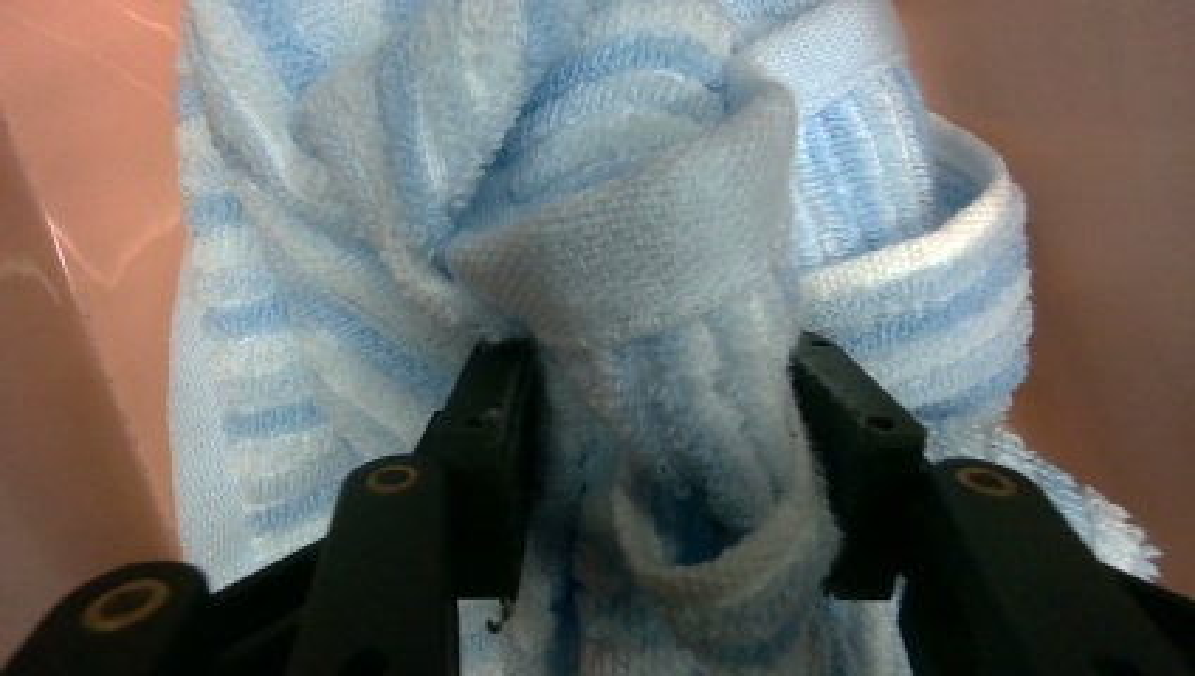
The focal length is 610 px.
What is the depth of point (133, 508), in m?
0.12
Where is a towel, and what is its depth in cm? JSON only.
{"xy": [644, 184], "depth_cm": 7.5}
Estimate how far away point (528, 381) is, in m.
0.09
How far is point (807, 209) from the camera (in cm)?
9.7
